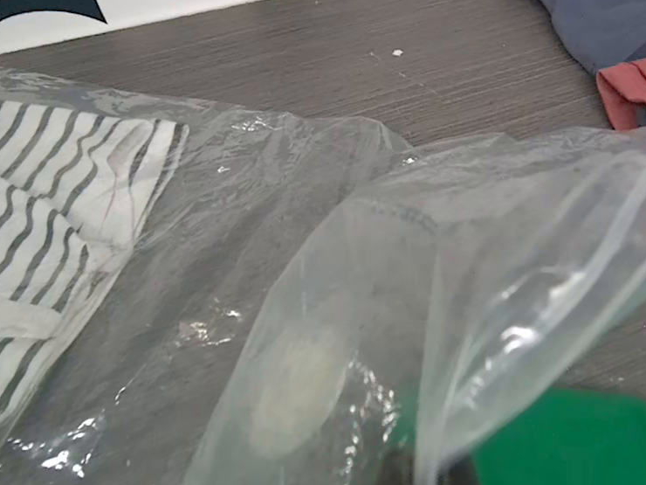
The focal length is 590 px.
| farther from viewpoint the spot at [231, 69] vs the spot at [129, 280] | the spot at [231, 69] |
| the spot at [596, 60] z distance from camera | 0.381 m |
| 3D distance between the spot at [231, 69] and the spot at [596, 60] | 0.270 m |
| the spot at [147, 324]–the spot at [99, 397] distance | 0.037 m |
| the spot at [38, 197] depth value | 0.382 m |
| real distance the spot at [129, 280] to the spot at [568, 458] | 0.235 m |
